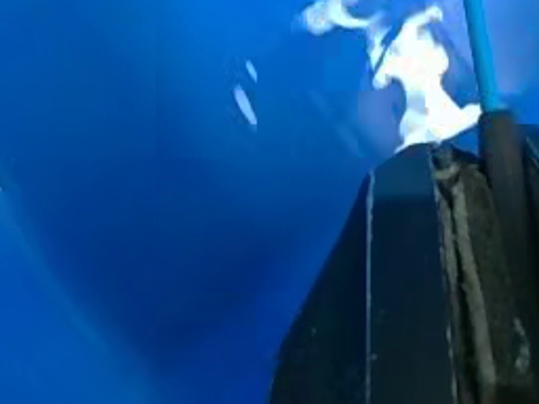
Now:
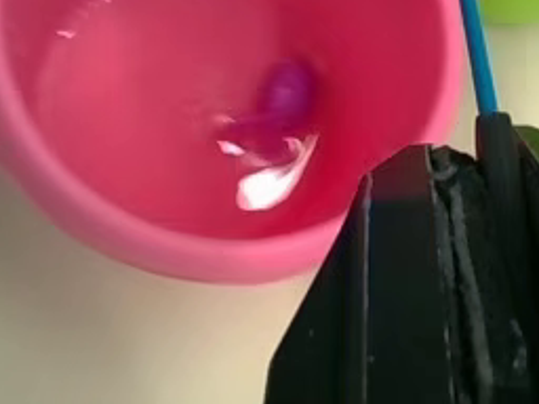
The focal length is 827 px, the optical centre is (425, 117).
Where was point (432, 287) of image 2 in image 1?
on the gripper
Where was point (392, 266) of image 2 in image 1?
on the gripper
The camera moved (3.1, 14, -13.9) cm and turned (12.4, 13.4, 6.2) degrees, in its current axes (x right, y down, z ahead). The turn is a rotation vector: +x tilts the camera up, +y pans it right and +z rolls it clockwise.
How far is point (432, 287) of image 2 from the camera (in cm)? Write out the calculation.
In image 1: it moves with the camera, so can't triangulate
Estimated depth ~ 6.5 cm
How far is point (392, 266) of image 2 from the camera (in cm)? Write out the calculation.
In image 1: it moves with the camera, so can't triangulate
Estimated depth ~ 6.7 cm
